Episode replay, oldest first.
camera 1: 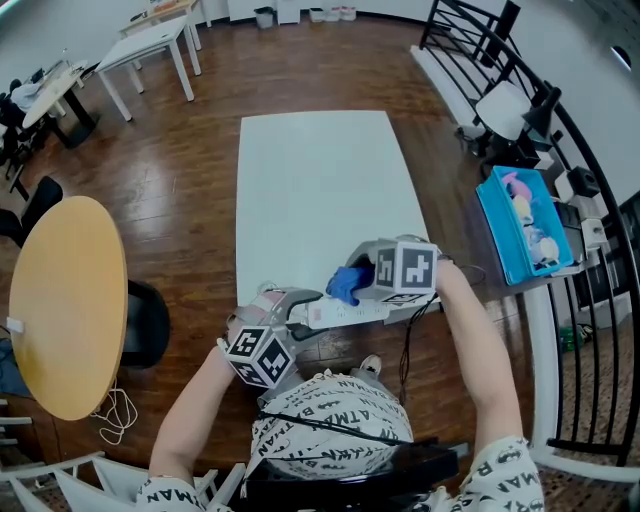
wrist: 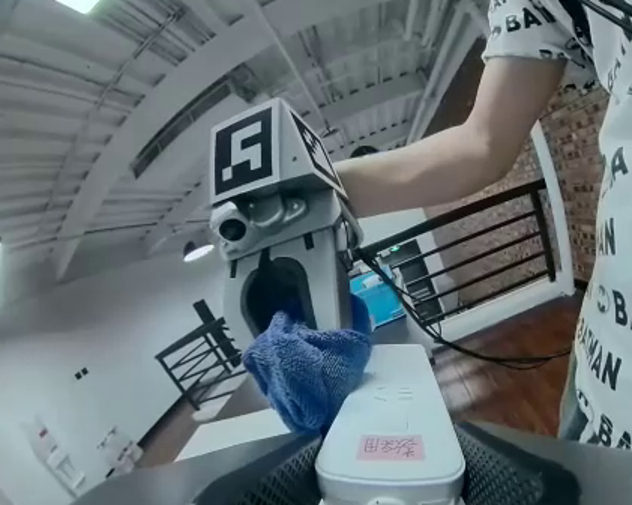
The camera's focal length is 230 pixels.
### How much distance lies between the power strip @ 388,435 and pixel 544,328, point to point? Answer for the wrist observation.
The estimated distance from pixel 544,328 to the power strip @ 388,435 is 1760 millimetres.

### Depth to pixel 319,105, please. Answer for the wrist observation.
In camera coordinates, pixel 319,105 has a depth of 3084 millimetres.

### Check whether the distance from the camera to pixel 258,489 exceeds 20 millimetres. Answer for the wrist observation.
yes

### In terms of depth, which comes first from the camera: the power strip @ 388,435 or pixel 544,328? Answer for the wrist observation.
Of the power strip @ 388,435 and pixel 544,328, the one in front from the camera's view is the power strip @ 388,435.

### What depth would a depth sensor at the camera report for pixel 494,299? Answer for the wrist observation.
Pixel 494,299 has a depth from the camera of 1417 millimetres.

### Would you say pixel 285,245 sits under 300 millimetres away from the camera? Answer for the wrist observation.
yes

